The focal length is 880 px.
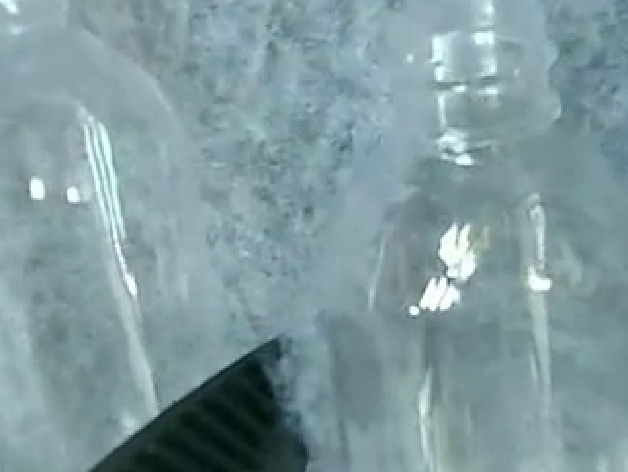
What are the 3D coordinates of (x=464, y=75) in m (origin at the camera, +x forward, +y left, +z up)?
(0.115, -0.020, 0.021)

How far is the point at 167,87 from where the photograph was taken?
0.120 metres

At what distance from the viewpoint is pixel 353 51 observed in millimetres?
116

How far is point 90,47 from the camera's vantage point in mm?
118

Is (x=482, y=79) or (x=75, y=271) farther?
(x=75, y=271)

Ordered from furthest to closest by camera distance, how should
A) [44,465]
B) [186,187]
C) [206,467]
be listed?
[44,465]
[186,187]
[206,467]

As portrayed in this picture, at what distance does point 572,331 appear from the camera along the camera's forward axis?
0.119 m

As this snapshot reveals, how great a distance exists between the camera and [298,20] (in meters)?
0.114

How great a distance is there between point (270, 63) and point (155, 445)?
0.165 feet

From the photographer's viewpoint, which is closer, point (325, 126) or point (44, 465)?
point (325, 126)

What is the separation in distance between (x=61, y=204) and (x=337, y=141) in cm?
4.1

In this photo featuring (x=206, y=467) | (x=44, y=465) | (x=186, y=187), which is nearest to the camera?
(x=206, y=467)

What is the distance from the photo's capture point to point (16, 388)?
14.7 cm

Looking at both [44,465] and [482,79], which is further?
[44,465]

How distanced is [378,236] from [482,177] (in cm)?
2.1

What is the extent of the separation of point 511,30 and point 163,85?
47 millimetres

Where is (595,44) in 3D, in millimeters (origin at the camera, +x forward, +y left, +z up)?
(113, -37, 25)

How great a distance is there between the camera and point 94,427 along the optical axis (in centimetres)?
15.0

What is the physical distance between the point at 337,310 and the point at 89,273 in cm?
3.8

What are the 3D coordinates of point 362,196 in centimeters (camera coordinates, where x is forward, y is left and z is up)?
(12.6, -0.7, 0.6)

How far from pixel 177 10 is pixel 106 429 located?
2.86 inches

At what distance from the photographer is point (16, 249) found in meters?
0.134

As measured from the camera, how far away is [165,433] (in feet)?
0.347
